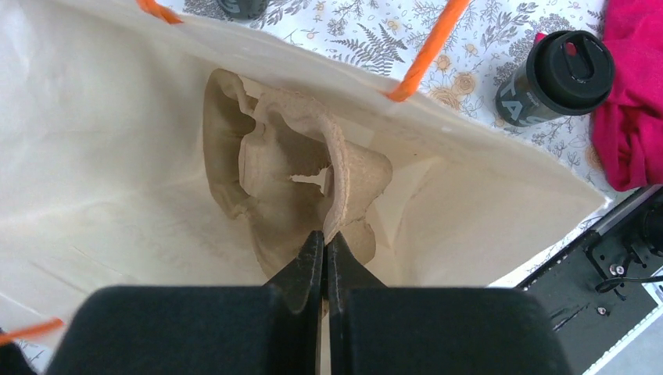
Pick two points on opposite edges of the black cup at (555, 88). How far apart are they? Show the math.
True size: about 8.3 cm
Edges: (545, 37), (561, 116)
Apparent size = sqrt((561 - 545)^2 + (116 - 37)^2) = 81 px
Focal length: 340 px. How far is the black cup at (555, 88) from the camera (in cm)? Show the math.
Distance from the camera = focal length * true size / apparent size = 340 * 8.3 / 81 = 34.8 cm
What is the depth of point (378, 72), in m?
0.423
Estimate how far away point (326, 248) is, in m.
0.119
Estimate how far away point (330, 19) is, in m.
0.426
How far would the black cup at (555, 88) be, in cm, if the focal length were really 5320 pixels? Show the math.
Distance from the camera = focal length * true size / apparent size = 5320 * 8.3 / 81 = 545.1 cm
